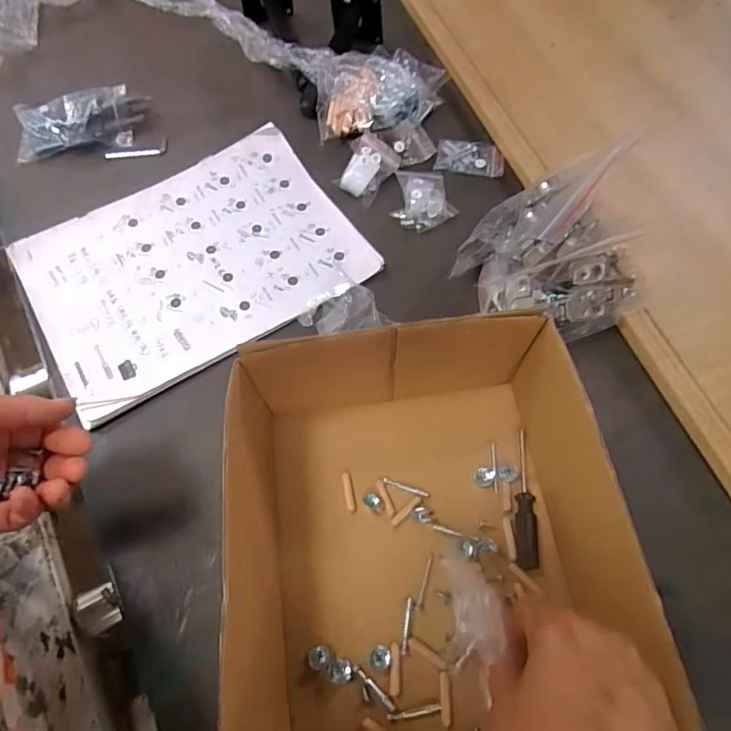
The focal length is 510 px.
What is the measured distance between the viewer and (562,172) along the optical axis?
0.40 metres

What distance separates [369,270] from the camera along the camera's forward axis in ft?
1.53

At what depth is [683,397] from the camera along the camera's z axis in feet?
1.34

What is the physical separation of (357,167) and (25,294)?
0.33 m

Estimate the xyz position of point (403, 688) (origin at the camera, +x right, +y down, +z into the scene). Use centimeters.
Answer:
(2.4, 20.7, 32.9)

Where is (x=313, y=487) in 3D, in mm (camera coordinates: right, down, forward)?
(-38, 89, 373)

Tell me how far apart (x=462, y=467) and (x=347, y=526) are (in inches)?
3.80

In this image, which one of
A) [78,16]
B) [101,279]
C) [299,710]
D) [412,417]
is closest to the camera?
[299,710]

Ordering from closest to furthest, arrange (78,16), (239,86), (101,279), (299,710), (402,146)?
(299,710) < (101,279) < (402,146) < (239,86) < (78,16)

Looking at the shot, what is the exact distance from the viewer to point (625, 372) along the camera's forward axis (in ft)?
1.40

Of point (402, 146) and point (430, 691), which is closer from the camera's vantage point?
point (430, 691)

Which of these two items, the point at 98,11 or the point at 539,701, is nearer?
the point at 539,701

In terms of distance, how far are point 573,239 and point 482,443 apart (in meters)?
0.17

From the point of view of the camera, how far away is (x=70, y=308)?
0.46 metres

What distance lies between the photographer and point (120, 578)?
0.37 m

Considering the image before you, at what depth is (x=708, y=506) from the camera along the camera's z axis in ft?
1.24

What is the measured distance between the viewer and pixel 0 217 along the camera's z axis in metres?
0.52

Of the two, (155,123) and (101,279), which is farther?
(155,123)

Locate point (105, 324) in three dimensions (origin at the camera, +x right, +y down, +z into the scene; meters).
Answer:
(-0.229, -0.036, 0.452)

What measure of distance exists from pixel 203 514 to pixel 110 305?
0.688 ft

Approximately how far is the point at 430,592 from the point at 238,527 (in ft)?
0.45

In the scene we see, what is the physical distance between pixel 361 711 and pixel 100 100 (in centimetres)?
61.3

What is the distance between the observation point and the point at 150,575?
14.64 inches
